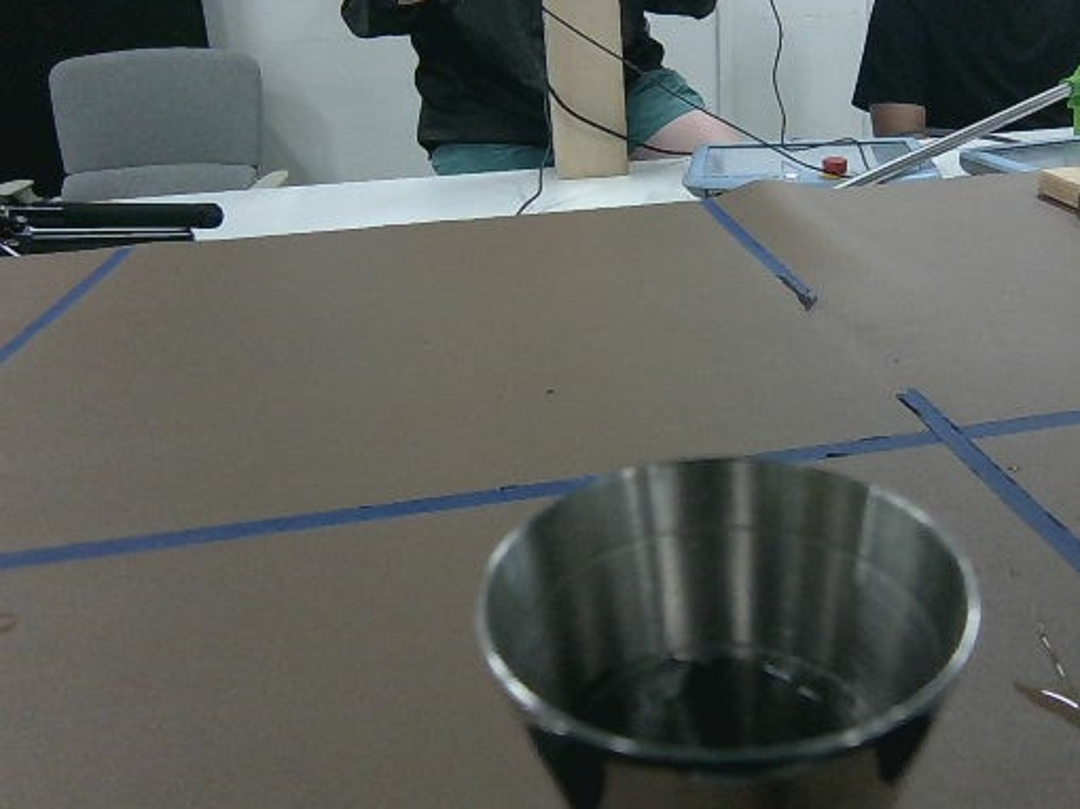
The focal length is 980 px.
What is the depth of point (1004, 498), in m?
0.330
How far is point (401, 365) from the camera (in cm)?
45.8
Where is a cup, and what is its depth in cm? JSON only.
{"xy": [716, 634], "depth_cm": 15.1}
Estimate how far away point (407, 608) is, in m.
0.285
